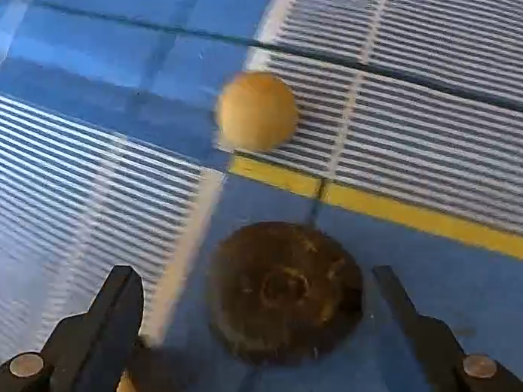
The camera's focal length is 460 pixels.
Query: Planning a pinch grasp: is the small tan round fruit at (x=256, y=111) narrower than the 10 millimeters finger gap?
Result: No.
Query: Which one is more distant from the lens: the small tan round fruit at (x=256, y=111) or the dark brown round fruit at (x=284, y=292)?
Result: The small tan round fruit is the farther one.
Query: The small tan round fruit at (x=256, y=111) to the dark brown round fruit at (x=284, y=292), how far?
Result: approx 0.057 meters
